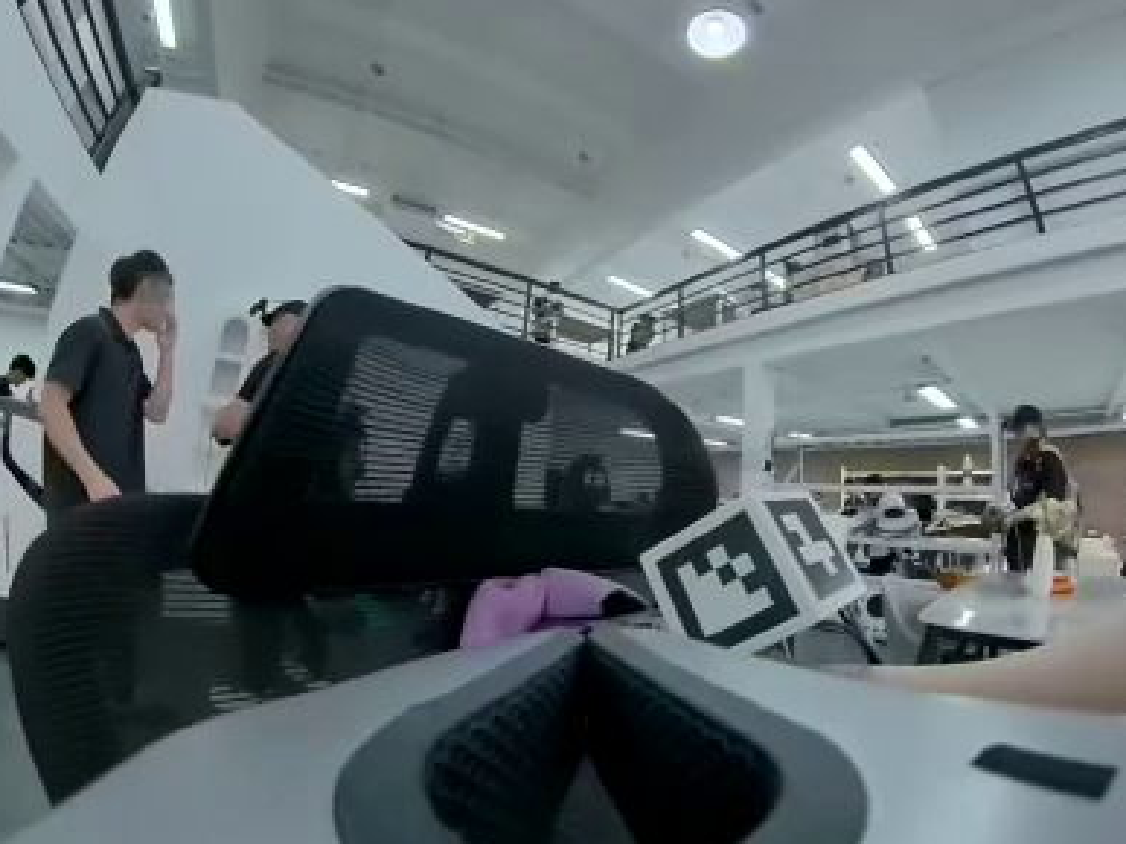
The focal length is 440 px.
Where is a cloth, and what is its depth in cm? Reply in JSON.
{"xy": [513, 603], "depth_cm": 25.3}
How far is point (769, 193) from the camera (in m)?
5.560
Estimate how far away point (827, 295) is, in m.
3.281
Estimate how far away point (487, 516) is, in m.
0.256
